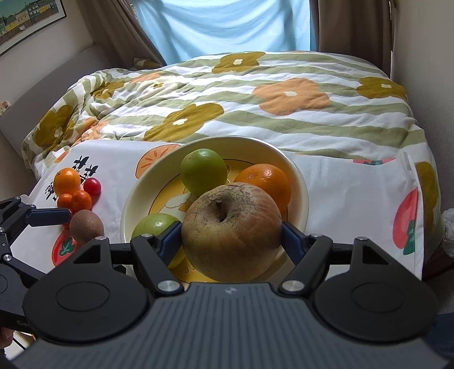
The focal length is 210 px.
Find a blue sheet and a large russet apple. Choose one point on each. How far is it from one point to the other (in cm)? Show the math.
Blue sheet: at (185, 30), depth ≈ 131.6 cm
Large russet apple: at (232, 227), depth ≈ 10.9 cm
Difference in the image plane ≈ 118.4 cm
Depth difference = 131.6 - 10.9 = 120.7 cm
Total distance = sqrt(difference in the image plane^2 + depth difference^2) = sqrt(118.4^2 + 120.7^2) = 169.1 cm
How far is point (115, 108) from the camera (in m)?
1.035
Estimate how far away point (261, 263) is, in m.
0.110
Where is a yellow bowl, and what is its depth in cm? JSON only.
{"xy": [159, 191], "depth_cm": 26.5}
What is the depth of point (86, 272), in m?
0.054
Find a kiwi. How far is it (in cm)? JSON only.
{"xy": [85, 224], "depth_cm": 22.3}
